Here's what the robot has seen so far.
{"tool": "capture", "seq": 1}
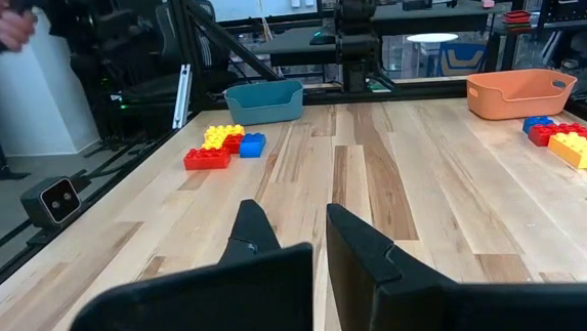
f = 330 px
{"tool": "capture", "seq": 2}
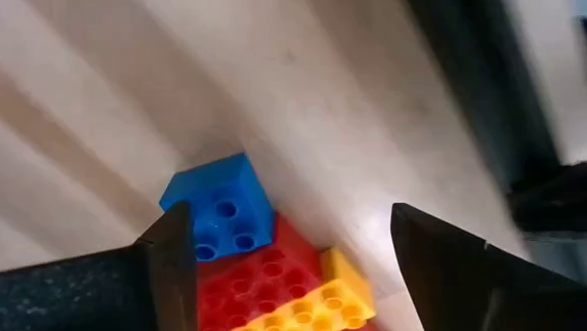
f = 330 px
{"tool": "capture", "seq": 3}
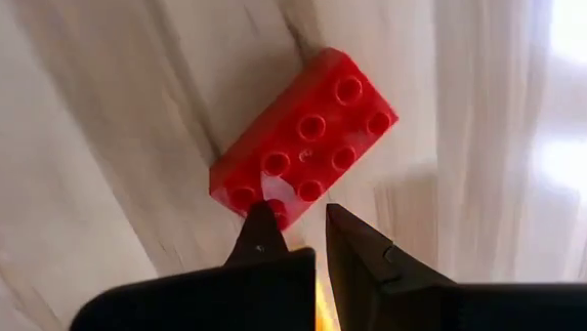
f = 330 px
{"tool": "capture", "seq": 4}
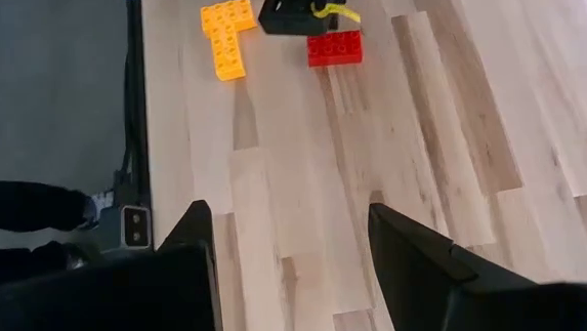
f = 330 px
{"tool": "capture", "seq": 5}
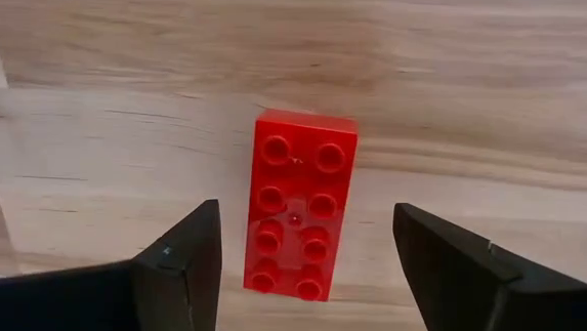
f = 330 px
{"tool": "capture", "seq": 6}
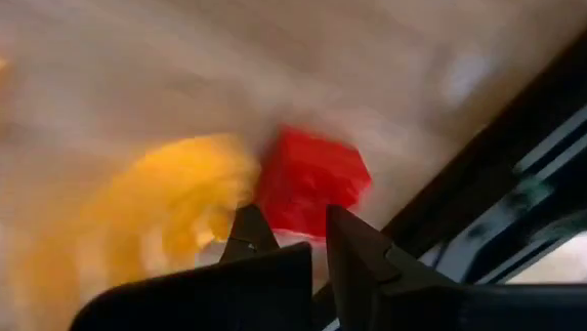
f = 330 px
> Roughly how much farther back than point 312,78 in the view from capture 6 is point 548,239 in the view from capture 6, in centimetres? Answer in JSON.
{"estimate_cm": 4.3}
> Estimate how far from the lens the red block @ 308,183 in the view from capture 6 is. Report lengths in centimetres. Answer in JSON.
{"estimate_cm": 11.3}
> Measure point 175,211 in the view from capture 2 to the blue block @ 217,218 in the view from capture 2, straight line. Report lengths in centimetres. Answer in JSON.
{"estimate_cm": 2.2}
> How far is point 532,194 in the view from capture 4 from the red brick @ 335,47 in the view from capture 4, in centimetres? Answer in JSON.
{"estimate_cm": 26.2}
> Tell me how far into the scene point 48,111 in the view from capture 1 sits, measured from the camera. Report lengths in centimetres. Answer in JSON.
{"estimate_cm": 280.4}
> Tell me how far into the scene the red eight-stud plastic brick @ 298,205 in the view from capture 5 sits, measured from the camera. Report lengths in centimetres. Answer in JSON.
{"estimate_cm": 11.0}
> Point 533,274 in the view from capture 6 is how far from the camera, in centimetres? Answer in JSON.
{"estimate_cm": 20.2}
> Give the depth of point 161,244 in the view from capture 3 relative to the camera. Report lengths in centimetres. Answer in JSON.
{"estimate_cm": 13.6}
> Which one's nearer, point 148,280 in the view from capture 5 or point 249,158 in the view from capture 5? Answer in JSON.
{"estimate": "point 148,280 in the view from capture 5"}
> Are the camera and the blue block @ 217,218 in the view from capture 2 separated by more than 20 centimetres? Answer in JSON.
{"estimate": false}
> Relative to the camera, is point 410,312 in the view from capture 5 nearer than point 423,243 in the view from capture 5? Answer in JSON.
{"estimate": false}
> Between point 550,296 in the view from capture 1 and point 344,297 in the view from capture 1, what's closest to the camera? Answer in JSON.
{"estimate": "point 550,296 in the view from capture 1"}
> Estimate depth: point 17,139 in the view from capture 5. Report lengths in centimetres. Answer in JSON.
{"estimate_cm": 13.6}
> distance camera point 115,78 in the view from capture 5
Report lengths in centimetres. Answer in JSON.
{"estimate_cm": 12.3}
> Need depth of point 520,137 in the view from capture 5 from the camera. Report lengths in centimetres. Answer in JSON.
{"estimate_cm": 11.4}
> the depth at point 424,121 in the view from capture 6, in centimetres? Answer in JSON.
{"estimate_cm": 12.2}
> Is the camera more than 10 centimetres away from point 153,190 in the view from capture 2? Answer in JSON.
{"estimate": true}
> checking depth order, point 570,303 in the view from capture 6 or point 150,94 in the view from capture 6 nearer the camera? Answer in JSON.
{"estimate": "point 570,303 in the view from capture 6"}
